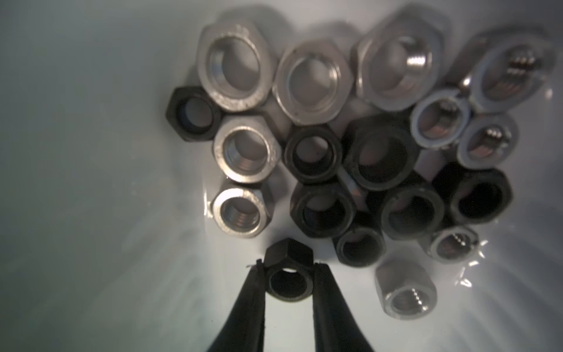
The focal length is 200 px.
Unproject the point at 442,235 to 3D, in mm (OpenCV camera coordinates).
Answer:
(69, 25, 83)

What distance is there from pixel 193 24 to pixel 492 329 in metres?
0.185

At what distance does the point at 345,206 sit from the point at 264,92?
0.166 ft

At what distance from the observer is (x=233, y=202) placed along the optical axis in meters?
0.089

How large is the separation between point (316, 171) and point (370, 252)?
4.3 centimetres

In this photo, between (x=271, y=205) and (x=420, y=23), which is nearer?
(x=420, y=23)

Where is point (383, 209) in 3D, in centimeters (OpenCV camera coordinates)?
(4.2, 1.4, 8.0)

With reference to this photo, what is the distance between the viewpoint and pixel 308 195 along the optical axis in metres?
0.076

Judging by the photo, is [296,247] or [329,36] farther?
[296,247]

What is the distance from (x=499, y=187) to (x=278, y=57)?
3.78 inches

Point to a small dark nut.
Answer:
(288, 271)

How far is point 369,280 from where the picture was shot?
0.105 metres

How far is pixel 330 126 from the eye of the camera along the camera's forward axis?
0.078 meters

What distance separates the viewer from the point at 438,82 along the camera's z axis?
69mm

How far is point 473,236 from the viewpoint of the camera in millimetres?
83

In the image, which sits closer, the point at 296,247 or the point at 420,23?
the point at 420,23

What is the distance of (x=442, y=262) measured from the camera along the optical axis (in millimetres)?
89

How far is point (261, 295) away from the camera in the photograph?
0.077 meters
